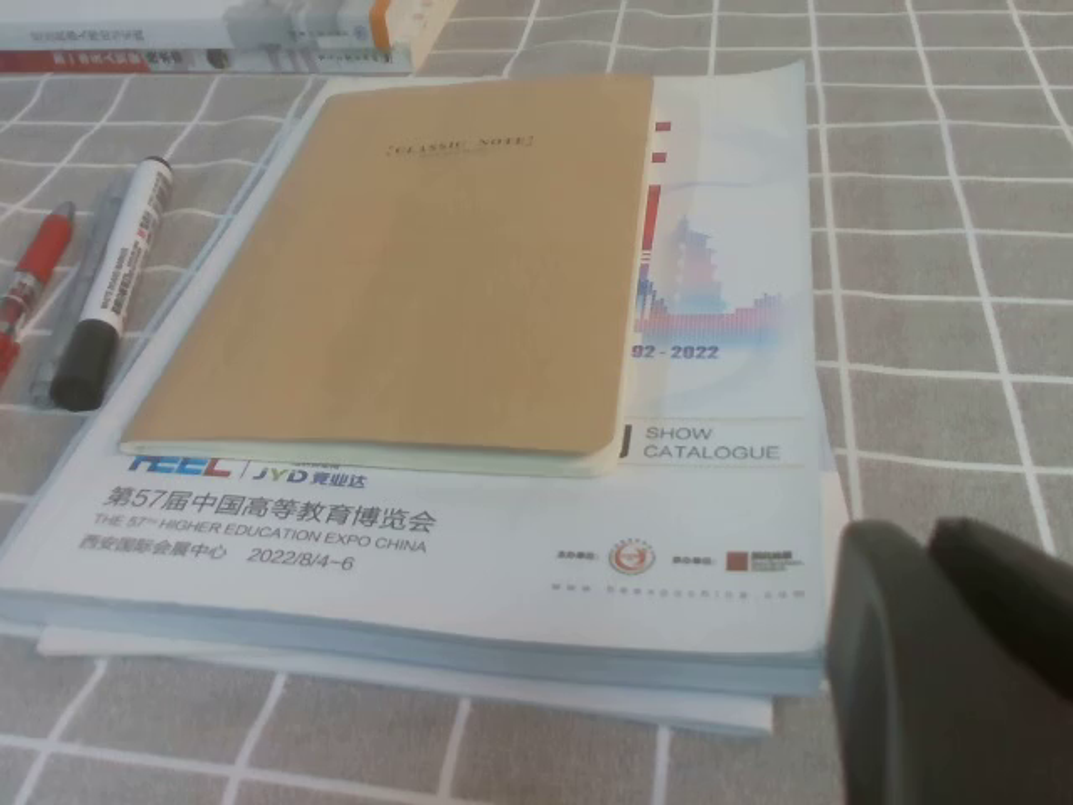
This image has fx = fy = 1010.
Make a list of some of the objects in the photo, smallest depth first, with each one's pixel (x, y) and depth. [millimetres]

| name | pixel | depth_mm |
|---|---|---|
| stacked book | [503, 389] | 287 |
| brown notebook | [436, 277] | 329 |
| gray pen | [106, 208] | 422 |
| stacked book | [356, 37] | 481 |

